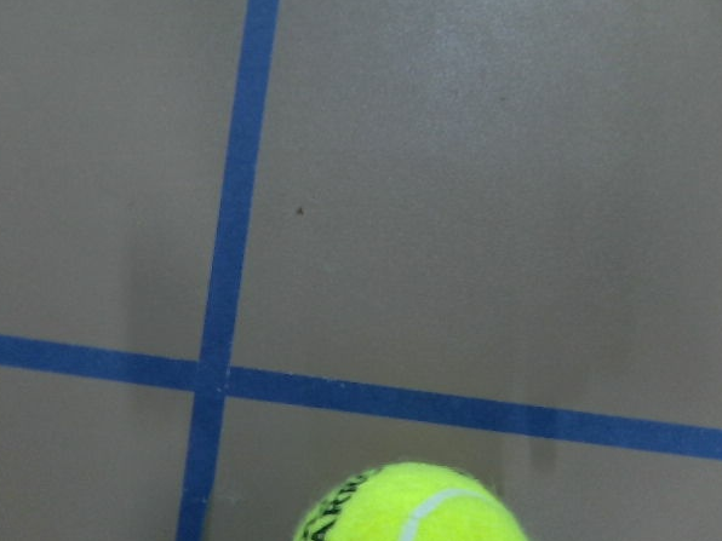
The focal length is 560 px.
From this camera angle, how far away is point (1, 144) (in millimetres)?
182

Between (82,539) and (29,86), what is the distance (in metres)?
0.148

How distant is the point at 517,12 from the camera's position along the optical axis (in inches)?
6.94

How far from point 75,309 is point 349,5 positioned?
13.2 centimetres

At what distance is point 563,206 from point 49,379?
0.175m

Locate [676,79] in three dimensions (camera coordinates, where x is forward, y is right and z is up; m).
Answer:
(0.176, 0.101, 0.061)

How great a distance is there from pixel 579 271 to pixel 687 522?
89 mm

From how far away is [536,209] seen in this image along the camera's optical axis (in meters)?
0.178

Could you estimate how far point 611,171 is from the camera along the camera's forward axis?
0.177 meters

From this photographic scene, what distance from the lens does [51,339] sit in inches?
7.20

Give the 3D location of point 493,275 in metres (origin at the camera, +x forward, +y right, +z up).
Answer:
(0.179, 0.043, -0.002)

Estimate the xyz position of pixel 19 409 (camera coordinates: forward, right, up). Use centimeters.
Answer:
(18.3, -11.1, -4.5)

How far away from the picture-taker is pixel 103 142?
0.181m

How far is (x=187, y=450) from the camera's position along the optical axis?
18.2 centimetres

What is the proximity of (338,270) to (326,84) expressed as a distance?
60mm

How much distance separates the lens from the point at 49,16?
0.591ft

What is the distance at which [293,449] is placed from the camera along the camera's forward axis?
0.596 feet

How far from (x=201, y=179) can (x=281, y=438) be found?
8.7 centimetres
